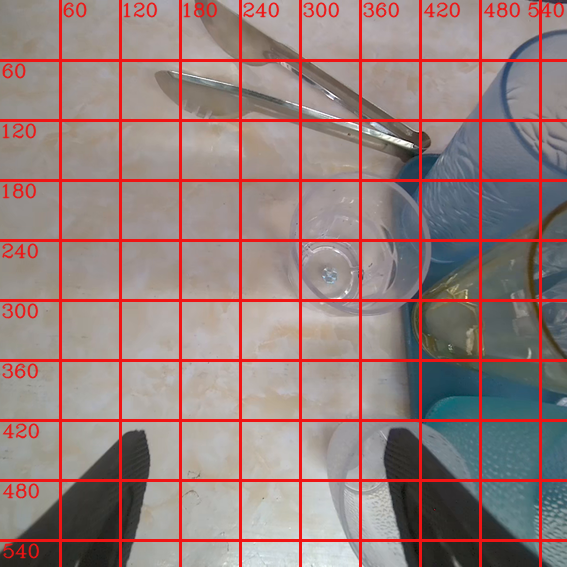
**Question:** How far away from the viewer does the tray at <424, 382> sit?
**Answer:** 249 millimeters

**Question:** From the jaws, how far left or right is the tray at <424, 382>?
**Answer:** right by 127 millimeters

